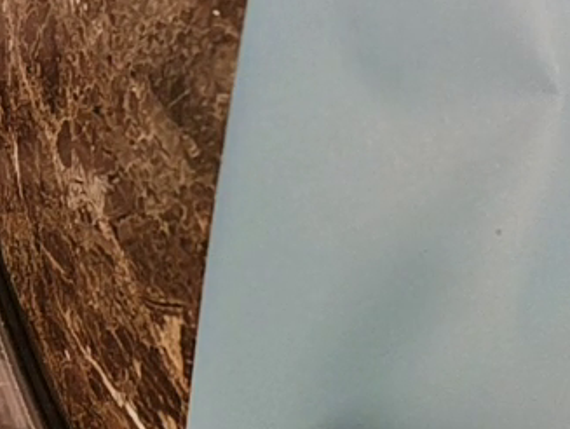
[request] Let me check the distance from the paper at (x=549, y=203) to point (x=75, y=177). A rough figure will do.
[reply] 16 centimeters.
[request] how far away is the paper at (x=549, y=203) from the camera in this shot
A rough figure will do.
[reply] 6 centimeters.
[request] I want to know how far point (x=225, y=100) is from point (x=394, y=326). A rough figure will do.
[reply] 5 centimeters.
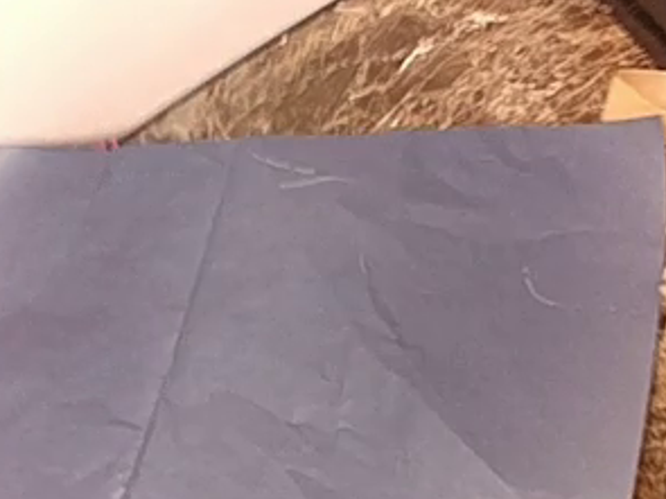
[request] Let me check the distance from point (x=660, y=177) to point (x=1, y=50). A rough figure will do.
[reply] 46 centimeters.
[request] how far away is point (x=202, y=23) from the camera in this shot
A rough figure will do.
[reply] 56 centimeters.
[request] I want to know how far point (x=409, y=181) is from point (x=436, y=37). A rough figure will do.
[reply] 11 centimeters.
